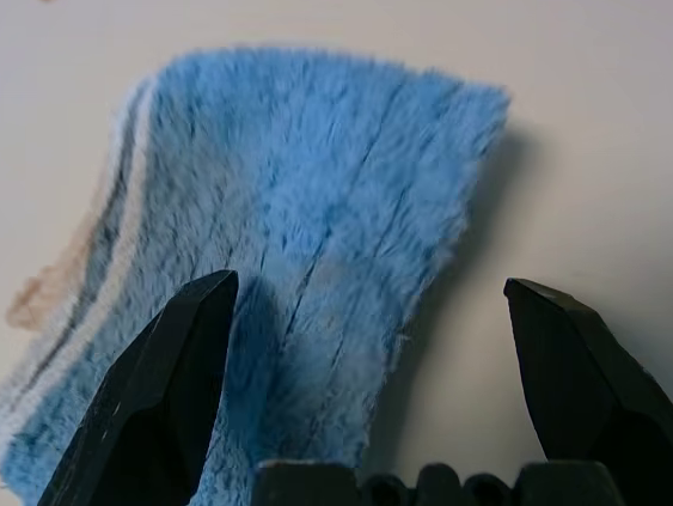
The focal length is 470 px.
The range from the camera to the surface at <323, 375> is 116 mm.
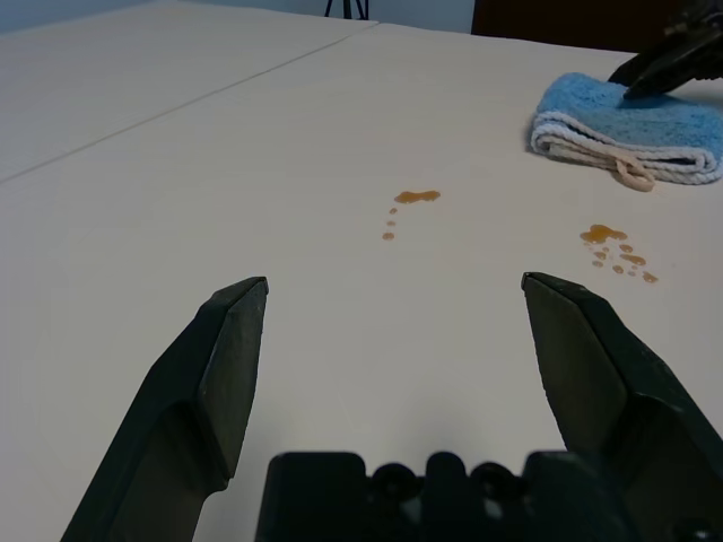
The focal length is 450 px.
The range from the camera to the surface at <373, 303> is 256 mm.
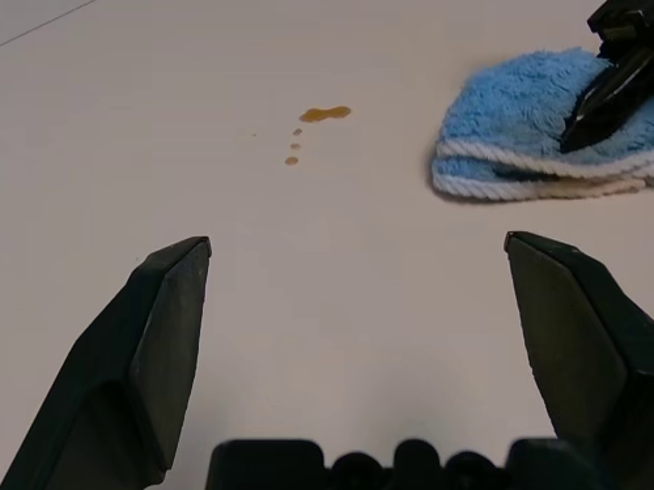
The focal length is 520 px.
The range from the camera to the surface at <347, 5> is 478 mm.
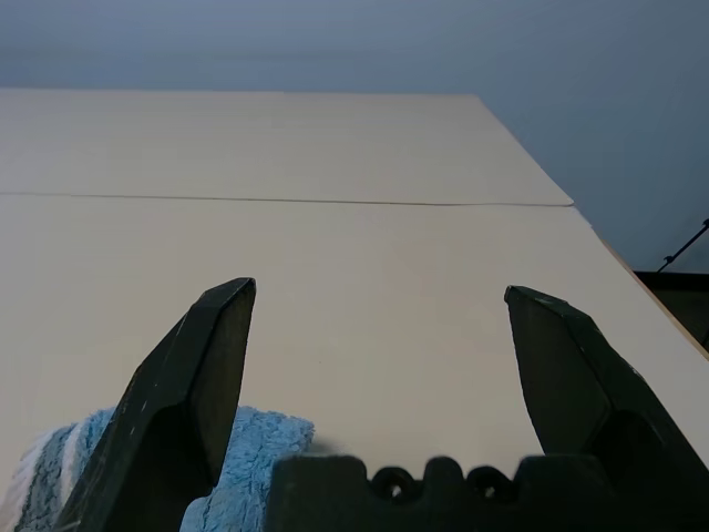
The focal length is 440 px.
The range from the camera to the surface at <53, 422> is 211 mm.
